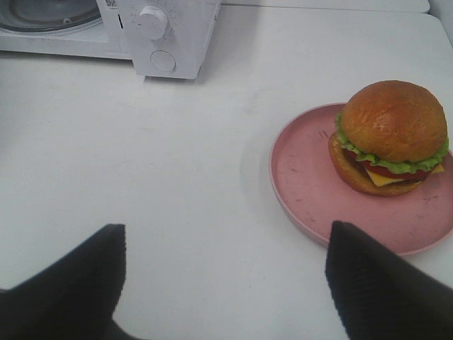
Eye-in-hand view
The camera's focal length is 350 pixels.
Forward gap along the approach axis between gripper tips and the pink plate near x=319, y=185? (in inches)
The pink plate near x=319, y=185: 10.8 in.
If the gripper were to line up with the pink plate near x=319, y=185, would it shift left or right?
Easy: right.
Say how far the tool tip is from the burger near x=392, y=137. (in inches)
It measures 10.9 in.
